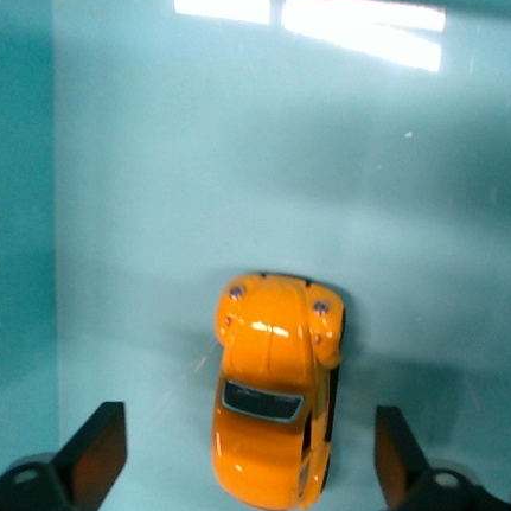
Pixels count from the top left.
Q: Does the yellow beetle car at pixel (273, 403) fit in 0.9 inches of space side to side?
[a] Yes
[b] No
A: [b] No
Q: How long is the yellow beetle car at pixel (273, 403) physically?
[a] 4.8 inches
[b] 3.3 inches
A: [b] 3.3 inches
